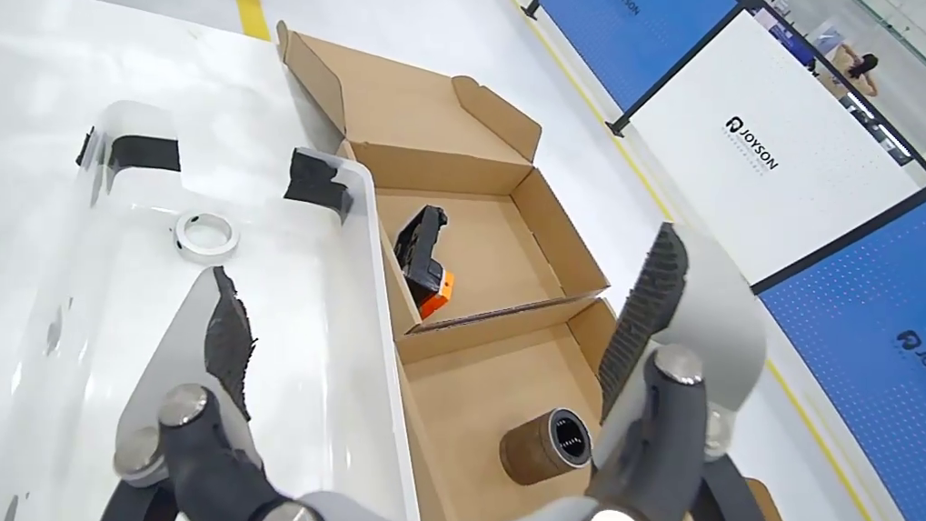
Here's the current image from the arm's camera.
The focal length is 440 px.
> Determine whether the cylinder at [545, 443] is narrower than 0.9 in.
No.
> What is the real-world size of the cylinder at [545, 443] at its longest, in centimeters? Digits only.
8.3
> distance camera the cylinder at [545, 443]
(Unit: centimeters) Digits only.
36.6
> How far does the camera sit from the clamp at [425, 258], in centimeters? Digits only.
41.6
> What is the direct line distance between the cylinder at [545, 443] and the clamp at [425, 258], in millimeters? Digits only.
193
